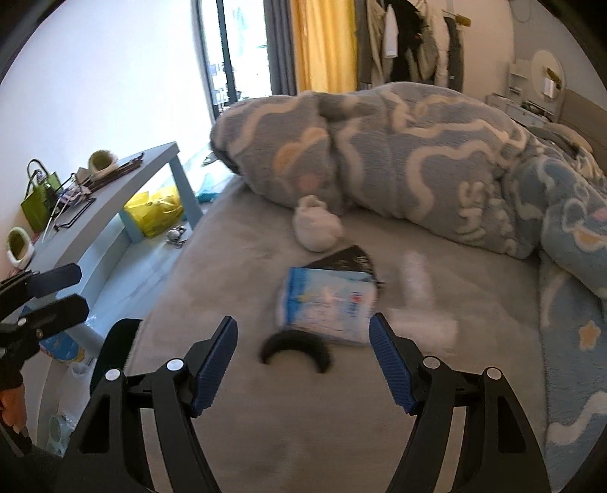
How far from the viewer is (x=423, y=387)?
2.47 inches

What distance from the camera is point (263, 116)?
0.754 ft

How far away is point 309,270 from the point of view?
189 mm

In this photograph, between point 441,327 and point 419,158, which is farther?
point 419,158

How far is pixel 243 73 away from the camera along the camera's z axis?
1.67 m

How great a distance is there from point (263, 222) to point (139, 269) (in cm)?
94.0

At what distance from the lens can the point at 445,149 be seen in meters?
0.23

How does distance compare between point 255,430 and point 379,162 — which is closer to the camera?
point 255,430

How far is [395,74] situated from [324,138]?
1.58 m

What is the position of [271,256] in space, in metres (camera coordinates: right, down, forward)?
(-0.034, 0.001, 0.251)

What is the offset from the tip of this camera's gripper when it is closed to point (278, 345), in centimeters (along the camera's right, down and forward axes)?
(-1.9, 3.0, 3.4)

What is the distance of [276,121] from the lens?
0.23 metres

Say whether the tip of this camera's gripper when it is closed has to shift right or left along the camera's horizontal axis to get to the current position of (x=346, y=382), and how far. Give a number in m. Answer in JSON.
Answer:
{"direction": "right", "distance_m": 0.031}

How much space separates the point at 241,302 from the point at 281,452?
0.440 feet

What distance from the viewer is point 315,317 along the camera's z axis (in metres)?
0.17

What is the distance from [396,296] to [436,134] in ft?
0.71

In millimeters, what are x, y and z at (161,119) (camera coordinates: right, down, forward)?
(-986, -954, 1203)

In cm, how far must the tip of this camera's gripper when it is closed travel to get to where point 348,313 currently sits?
5.7

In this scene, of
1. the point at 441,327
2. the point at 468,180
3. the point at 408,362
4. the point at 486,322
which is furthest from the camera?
the point at 468,180

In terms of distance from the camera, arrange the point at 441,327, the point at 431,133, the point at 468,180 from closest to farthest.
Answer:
the point at 441,327, the point at 468,180, the point at 431,133

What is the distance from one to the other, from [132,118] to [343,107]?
1.40 meters

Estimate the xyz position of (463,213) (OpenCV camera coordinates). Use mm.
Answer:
(195, -52, 230)

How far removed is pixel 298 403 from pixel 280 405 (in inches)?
0.51

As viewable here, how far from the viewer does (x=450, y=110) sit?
0.24 m

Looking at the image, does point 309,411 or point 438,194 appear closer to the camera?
point 309,411

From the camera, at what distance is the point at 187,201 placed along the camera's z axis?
86.2 centimetres

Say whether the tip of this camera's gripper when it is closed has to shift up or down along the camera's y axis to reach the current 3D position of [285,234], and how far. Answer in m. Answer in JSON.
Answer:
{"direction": "up", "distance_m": 0.062}
